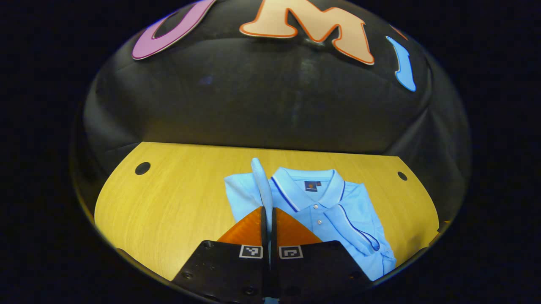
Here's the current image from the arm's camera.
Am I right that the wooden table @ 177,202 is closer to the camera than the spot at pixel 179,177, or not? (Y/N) Y.
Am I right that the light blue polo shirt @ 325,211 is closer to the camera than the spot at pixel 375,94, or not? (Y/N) Y.
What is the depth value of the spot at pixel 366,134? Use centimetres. 33.4
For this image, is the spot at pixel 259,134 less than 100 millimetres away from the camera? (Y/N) N.
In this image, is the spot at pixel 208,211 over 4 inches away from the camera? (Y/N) Y.
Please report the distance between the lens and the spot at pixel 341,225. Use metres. 0.168
